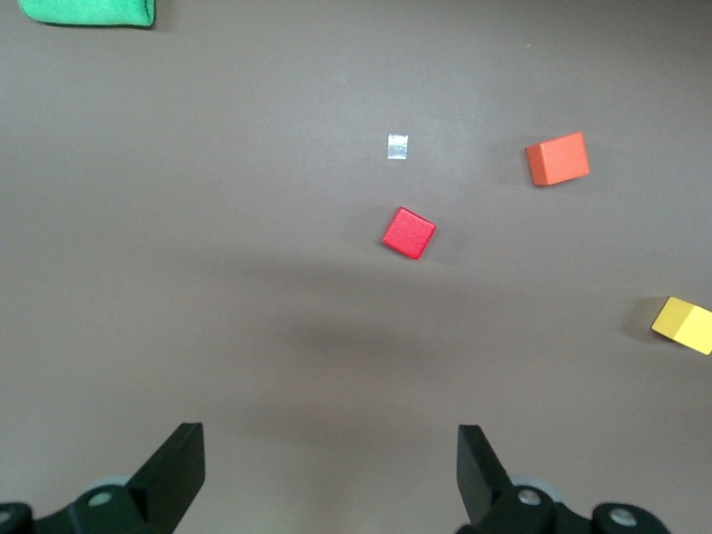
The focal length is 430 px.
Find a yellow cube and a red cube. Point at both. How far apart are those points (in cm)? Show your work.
Yellow cube: pixel (683, 322), depth ≈ 51.9 cm
Red cube: pixel (408, 233), depth ≈ 53.0 cm
Difference in the image plane ≈ 35.1 cm
Depth difference = 53.0 - 51.9 = 1.1 cm
Distance = √(difference in the image plane² + depth difference²) = √(35.1² + 1.1²) = 35.1 cm
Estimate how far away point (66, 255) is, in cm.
58.1
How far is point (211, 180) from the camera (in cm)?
55.2
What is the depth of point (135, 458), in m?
0.645
